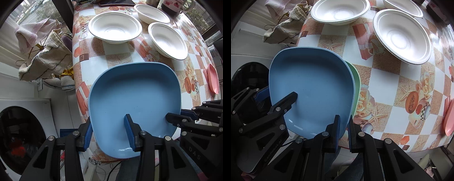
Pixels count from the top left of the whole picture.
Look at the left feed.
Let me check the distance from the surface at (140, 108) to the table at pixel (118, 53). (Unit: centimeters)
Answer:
Around 13.2cm.
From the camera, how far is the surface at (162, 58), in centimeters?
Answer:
The surface at (162, 58) sits about 17.9cm away.
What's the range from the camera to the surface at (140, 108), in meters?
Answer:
The camera is 0.134m from the surface at (140, 108).
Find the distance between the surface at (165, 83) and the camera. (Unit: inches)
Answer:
Somewhere near 5.0in.
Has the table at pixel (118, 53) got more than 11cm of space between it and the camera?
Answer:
yes
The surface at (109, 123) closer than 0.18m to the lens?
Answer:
yes
